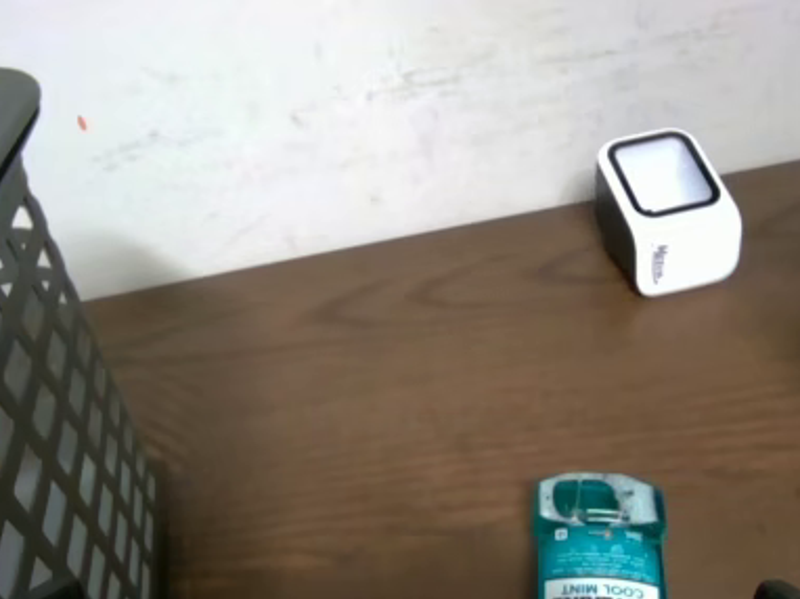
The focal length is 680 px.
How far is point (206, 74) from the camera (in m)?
0.55
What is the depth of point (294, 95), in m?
0.57
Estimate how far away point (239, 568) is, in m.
0.43
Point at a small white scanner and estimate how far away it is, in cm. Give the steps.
Pixel: (667, 212)
Edge pixels: (647, 132), (686, 288)
Size in the image = √((686 − 647)² + (288 − 132)²) = 161 px
True size ≈ 13.6 cm
Depth = focal length × true size / size in the image = 680 × 13.6 / 161 = 57.4 cm
